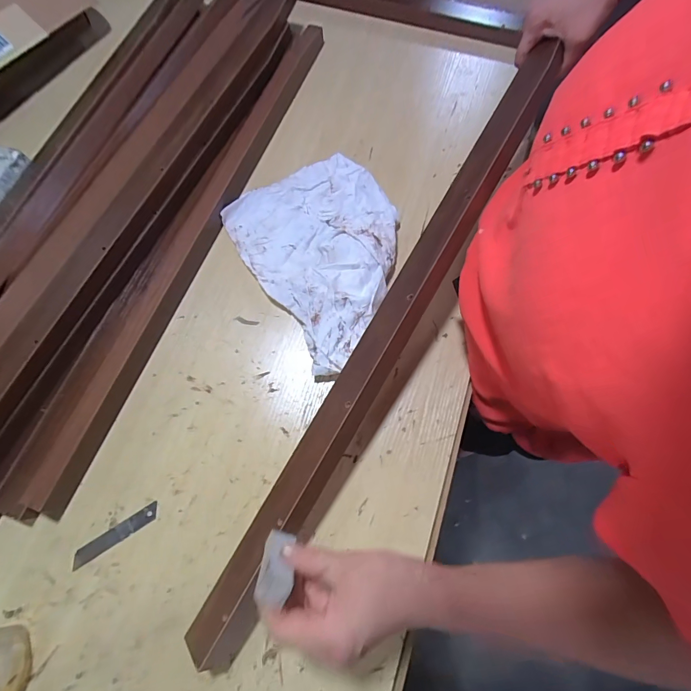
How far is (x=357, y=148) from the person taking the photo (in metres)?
0.579

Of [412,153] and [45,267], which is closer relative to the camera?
[45,267]

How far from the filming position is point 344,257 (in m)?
0.471

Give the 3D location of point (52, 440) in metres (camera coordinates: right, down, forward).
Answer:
(-0.332, 0.107, 0.419)

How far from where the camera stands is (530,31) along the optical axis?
1.417 ft

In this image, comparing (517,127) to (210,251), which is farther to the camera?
(210,251)

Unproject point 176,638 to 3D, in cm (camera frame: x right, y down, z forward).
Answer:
(-17.1, 29.8, 37.6)

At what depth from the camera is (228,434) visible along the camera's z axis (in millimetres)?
444

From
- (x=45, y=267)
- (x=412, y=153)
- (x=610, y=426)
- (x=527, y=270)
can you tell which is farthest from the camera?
(x=412, y=153)

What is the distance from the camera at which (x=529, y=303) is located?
26.5cm

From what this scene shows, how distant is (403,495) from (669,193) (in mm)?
351

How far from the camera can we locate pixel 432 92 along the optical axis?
2.007ft

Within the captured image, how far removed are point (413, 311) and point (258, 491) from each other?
0.265 m

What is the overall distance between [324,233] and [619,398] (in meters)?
0.396

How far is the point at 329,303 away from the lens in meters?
0.447

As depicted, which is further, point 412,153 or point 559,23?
point 412,153

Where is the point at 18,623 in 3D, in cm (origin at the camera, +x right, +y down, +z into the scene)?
(-34.1, 29.0, 38.6)

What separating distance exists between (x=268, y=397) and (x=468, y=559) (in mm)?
1050

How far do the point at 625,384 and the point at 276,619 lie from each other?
280 mm

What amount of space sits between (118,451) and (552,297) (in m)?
0.477

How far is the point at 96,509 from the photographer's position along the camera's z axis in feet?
1.371

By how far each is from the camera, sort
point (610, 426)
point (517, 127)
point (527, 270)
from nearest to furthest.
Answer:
point (610, 426) < point (527, 270) < point (517, 127)

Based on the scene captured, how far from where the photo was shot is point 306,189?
54.8 cm
